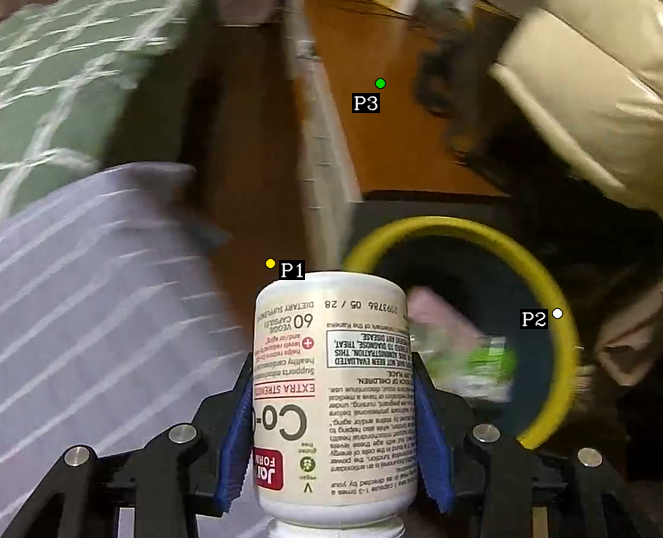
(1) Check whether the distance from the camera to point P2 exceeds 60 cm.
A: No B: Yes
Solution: A: No
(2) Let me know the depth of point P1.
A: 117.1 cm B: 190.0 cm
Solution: A: 117.1 cm
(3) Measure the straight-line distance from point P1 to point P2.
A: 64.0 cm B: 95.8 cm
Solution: B: 95.8 cm
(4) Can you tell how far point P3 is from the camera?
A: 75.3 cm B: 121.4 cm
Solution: A: 75.3 cm
